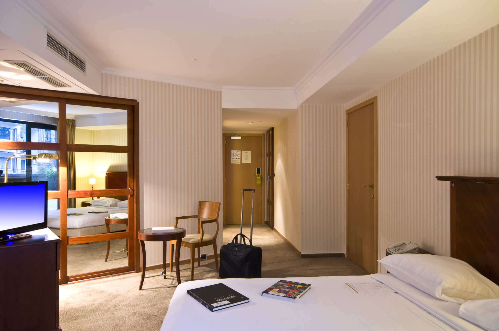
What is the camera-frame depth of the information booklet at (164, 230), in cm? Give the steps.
Opposite edges: (151, 230), (175, 229)
Physical span across the view ≈ 24.9 cm
Apparent span = √((175 - 151)² + (230 - 229)²) = 24 px
Focal length ≈ 350 px
Depth = focal length · physical span / apparent span = 350 · 24.9 / 24 = 363.1 cm
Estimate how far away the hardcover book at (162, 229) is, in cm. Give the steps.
Opposite edges: (151, 230), (175, 229)
Physical span across the view ≈ 25.0 cm
Apparent span = √((175 - 151)² + (230 - 229)²) = 24 px
Depth = focal length · physical span / apparent span = 350 · 25.0 / 24 = 364.6 cm
